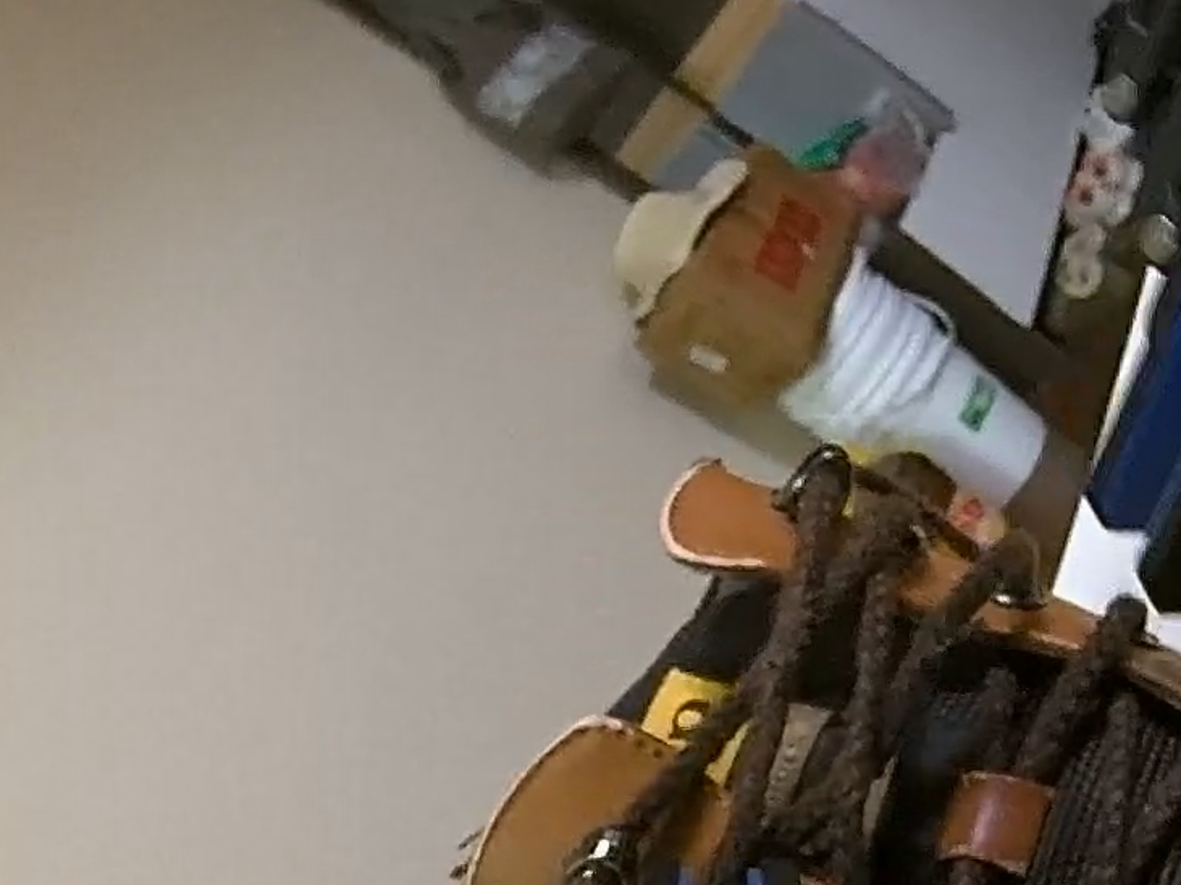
**The white bucket at [889, 378] never gets reached by a sideways scan starting at the image centre if the scan goes which way, right or left?**
left

**If the camera pans right, will the white bucket at [889, 378] drift toward the middle of the frame?**
yes

